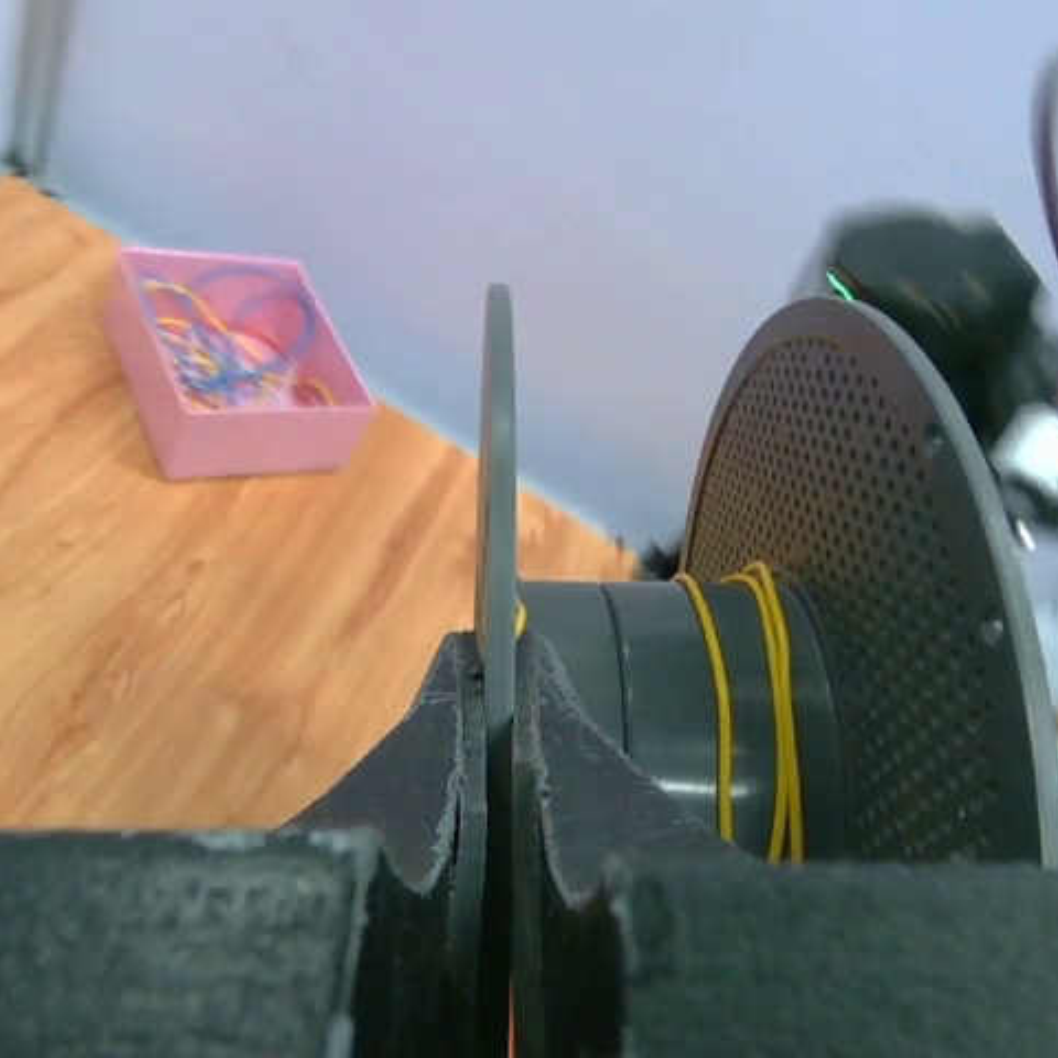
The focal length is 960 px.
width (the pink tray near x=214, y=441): 0.169 metres
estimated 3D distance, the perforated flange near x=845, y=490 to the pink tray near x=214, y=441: 0.579 metres
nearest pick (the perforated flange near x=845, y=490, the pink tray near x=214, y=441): The perforated flange
